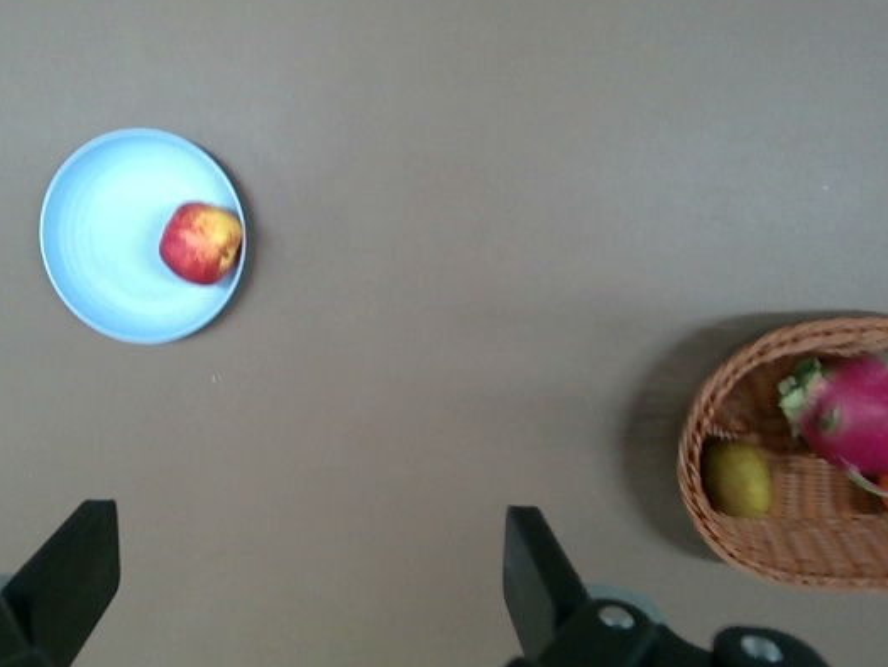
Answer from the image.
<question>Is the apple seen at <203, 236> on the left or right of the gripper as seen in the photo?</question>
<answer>It's left for the apple seen at <203, 236>.</answer>
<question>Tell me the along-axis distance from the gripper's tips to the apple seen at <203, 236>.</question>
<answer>41.4 cm.</answer>
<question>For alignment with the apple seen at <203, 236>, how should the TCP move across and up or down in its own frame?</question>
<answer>You'd move 12.1 cm to the left and 7.7 cm up.</answer>
